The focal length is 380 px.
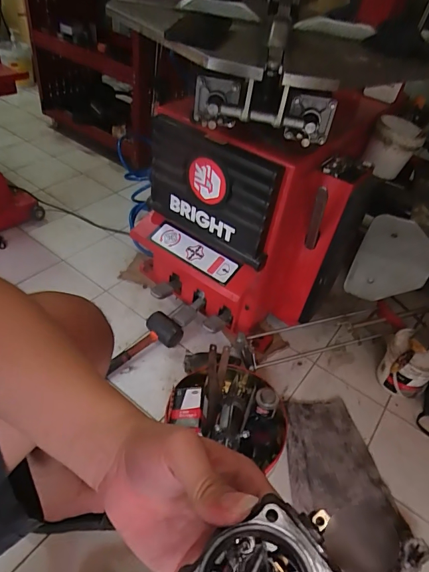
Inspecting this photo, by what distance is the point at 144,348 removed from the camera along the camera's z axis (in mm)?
984

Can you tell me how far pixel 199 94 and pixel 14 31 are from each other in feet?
6.377

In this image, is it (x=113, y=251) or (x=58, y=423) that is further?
(x=113, y=251)

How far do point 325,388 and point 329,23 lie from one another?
798 millimetres

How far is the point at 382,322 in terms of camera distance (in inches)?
41.02

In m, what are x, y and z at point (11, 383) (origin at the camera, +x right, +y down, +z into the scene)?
(-0.152, 0.073, 0.288)

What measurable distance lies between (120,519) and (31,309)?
0.177 metres

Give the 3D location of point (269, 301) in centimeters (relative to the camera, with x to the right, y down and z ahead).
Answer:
(14.8, 4.1, 104.0)

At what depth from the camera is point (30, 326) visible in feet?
1.015

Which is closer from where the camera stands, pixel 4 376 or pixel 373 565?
pixel 4 376

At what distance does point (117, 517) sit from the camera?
9.66 inches

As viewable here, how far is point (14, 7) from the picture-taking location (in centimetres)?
181.8

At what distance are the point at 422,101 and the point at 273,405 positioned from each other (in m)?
1.005

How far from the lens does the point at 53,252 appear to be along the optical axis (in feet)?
3.922

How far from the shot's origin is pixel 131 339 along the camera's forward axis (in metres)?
1.006

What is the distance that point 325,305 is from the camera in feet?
4.009

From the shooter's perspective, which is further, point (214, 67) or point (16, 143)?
point (16, 143)

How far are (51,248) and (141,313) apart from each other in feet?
1.361

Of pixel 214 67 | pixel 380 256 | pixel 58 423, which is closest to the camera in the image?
pixel 58 423

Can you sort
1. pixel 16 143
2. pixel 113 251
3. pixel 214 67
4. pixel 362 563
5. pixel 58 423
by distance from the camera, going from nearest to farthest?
pixel 58 423 → pixel 214 67 → pixel 362 563 → pixel 113 251 → pixel 16 143

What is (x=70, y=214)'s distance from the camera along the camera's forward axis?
1.360 meters

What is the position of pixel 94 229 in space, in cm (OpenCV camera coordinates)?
(-41.0, -19.3, 131.0)

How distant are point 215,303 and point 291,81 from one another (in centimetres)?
60.5
